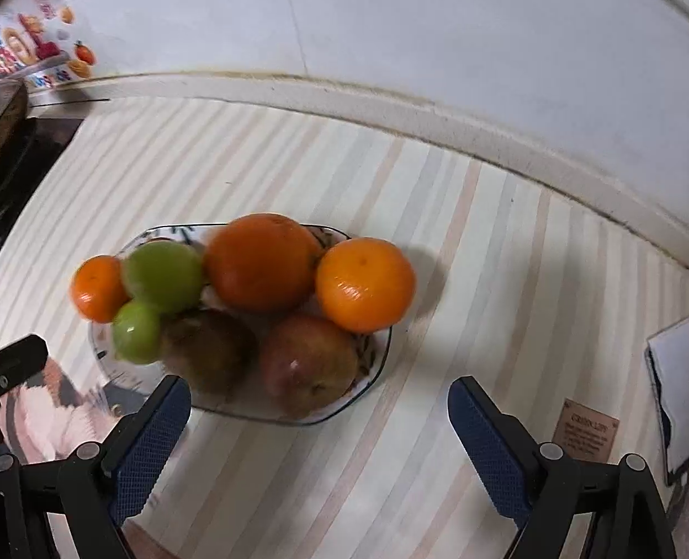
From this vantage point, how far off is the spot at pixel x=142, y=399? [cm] 25.8 centimetres from the camera.
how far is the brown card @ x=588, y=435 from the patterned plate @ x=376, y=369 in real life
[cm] 20.8 centimetres or so.
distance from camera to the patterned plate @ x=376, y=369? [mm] It's roughly 232 millimetres from the lens.
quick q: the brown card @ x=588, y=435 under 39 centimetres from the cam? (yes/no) Yes
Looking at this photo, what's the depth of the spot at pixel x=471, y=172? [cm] Roughly 32.5 centimetres.
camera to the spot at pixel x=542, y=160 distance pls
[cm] 29.2 centimetres or so.
